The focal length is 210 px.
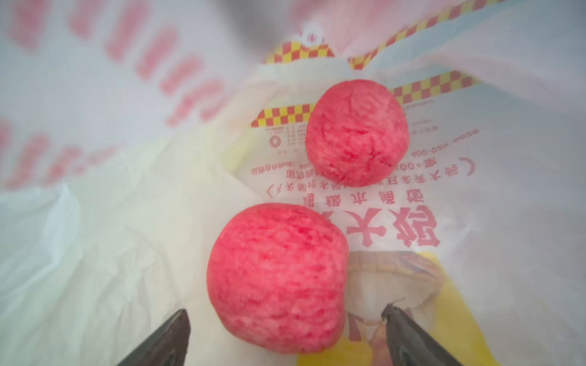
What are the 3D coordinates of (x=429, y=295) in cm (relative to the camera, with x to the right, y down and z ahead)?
(8.1, 6.3, 12.1)

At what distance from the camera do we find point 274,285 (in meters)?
0.10

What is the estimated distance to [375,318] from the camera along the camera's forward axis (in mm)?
119

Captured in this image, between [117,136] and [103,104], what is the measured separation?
0.128 feet

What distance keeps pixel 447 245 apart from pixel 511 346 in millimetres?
52

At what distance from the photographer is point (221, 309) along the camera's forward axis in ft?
0.34

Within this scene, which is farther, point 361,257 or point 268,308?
point 361,257

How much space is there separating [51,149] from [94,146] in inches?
1.85

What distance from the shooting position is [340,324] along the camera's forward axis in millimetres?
101

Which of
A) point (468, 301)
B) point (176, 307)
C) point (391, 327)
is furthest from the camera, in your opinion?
point (176, 307)

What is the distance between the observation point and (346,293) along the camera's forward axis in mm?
128

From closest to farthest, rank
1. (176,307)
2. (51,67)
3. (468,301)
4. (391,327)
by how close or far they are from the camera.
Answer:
(391,327) → (468,301) → (176,307) → (51,67)

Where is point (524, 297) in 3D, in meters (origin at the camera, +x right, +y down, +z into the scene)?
(0.130, 0.060, 0.115)

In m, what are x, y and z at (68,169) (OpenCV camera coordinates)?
(-0.289, -0.016, 0.261)

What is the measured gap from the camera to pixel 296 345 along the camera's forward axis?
0.09 m

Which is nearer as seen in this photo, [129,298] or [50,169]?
[129,298]

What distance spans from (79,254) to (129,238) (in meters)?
0.05

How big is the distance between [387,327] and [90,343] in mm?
198

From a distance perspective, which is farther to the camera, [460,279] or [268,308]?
[460,279]

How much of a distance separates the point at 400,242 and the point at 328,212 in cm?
5.1

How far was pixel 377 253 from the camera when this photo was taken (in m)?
0.14

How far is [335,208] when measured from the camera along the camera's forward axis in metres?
0.16

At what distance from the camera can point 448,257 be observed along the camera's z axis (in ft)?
0.43
